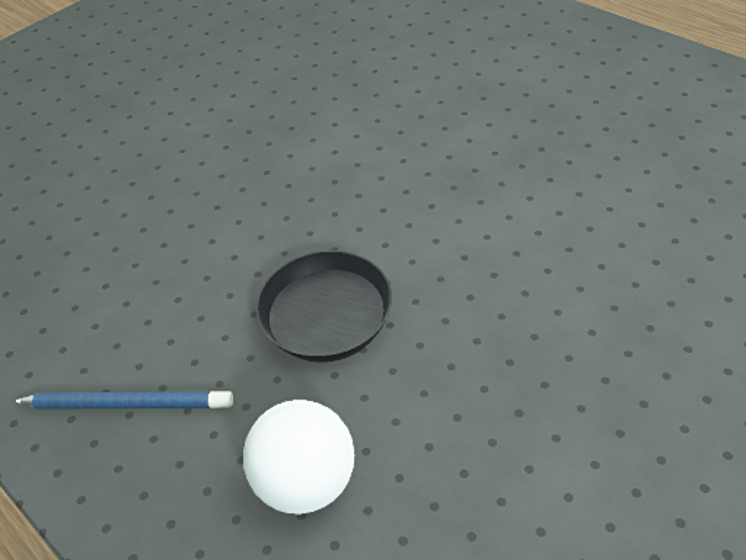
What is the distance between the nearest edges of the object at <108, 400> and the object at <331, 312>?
0.038 meters
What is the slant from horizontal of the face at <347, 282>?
0°
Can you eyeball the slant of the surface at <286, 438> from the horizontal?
11°
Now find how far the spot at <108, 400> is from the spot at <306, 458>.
0.150 meters
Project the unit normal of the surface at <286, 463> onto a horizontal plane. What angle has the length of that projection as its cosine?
55°
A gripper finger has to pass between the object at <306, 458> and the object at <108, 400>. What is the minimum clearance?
0.042 meters
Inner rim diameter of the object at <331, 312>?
0.082 meters
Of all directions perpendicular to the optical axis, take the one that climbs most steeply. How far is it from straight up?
48°
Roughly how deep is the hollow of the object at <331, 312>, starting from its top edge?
0.012 meters
